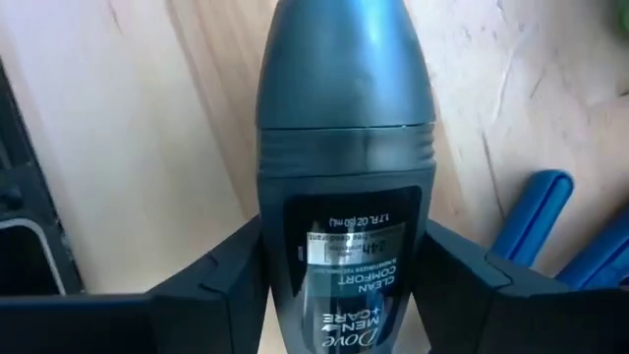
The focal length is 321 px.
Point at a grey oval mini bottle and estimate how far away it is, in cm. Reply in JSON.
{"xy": [344, 148], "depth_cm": 7.0}
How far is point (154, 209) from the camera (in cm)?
11.6
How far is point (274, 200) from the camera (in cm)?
7.5
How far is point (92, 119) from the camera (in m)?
0.113
